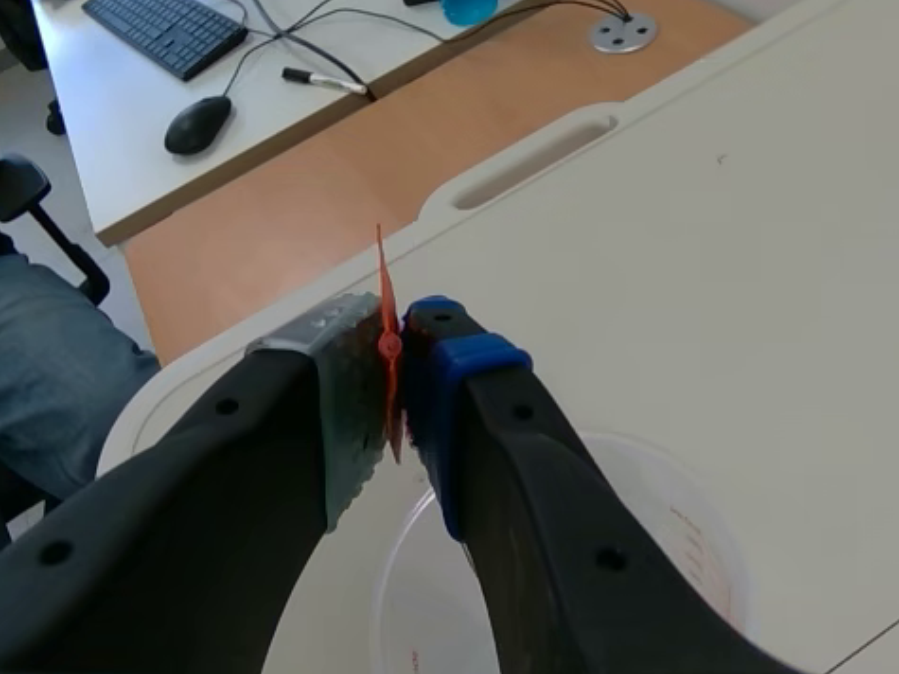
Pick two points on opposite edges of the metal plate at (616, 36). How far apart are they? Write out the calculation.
True size ≈ 7.7 cm
Opposite edges: (589, 33), (657, 33)
Size in the image = 657 - 589 = 68 px
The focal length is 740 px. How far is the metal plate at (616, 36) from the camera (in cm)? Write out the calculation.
Depth = focal length * true size / size in the image = 740 * 7.7 / 68 = 83.8 cm
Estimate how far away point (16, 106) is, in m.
2.626
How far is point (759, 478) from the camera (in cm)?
26.7
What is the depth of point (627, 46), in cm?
82.2
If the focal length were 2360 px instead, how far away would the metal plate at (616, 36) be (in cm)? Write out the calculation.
Depth = focal length * true size / size in the image = 2360 * 7.7 / 68 = 267.2 cm
